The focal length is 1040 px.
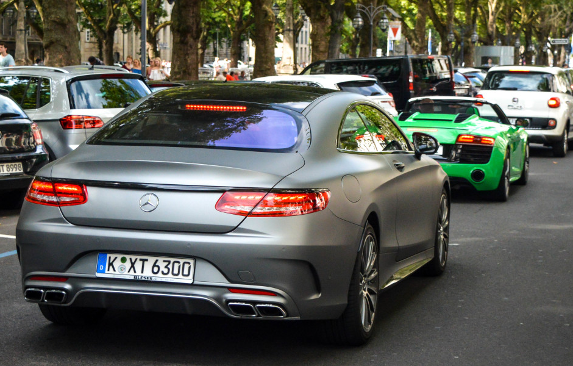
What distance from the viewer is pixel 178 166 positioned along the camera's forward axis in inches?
209

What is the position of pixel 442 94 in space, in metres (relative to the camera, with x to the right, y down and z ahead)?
(3.79, -2.16, 25.41)

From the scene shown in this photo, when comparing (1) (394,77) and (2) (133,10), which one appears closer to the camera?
(1) (394,77)

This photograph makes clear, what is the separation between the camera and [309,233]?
5.26 m

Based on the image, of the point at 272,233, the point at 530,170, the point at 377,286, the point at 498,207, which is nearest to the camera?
the point at 272,233

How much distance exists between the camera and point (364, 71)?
2347cm

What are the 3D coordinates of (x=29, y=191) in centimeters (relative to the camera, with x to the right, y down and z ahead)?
(-141, 5, 569)

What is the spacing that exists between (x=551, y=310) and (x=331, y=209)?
7.23 ft

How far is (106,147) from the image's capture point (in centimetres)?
571

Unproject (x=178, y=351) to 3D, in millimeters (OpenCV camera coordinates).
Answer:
(-586, 917, 5676)

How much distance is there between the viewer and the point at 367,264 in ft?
19.5

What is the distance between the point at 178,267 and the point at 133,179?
1.68 ft

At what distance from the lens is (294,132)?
575cm

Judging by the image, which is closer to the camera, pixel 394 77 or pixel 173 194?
pixel 173 194

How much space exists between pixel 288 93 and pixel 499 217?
6017 mm

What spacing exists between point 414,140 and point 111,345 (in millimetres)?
3345

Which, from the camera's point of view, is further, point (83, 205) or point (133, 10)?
point (133, 10)

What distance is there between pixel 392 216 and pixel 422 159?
1.30m

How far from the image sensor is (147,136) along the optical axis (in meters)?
5.81

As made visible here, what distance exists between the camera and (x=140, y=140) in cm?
577

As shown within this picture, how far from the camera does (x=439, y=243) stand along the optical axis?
8087 millimetres

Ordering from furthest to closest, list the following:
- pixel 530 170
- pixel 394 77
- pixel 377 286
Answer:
pixel 394 77
pixel 530 170
pixel 377 286

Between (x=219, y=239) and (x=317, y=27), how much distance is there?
104 ft
